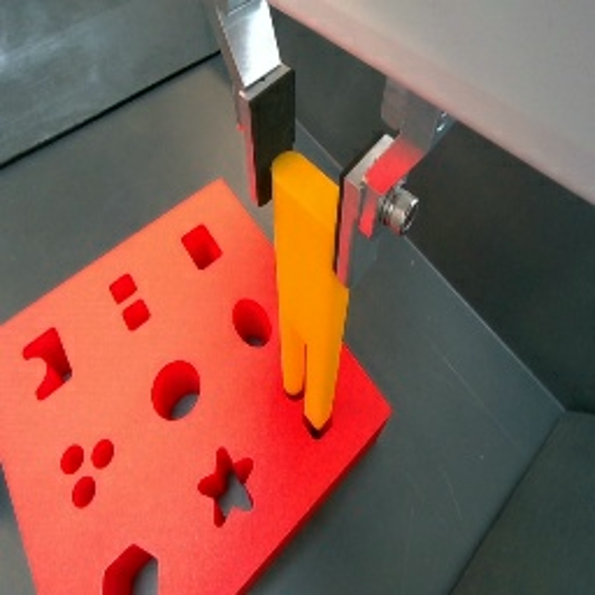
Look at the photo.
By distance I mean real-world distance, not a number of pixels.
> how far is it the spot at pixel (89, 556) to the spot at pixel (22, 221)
30.1 cm
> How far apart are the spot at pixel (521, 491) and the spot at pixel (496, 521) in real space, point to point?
2.6 cm
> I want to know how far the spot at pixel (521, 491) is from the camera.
27.9 cm
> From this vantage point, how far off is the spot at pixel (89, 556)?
22.0 cm
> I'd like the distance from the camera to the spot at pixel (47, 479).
23.7 cm
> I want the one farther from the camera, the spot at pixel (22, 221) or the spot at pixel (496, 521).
The spot at pixel (22, 221)
